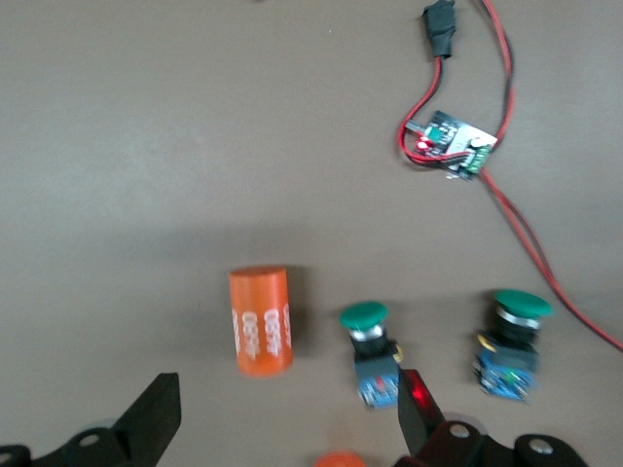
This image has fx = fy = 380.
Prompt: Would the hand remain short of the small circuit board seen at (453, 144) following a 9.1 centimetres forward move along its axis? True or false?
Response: True

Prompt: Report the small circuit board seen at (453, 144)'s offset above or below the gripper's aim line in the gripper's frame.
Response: Up: 12.1 centimetres

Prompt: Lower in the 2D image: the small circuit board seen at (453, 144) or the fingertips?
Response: The fingertips

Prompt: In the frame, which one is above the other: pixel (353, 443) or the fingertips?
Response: The fingertips

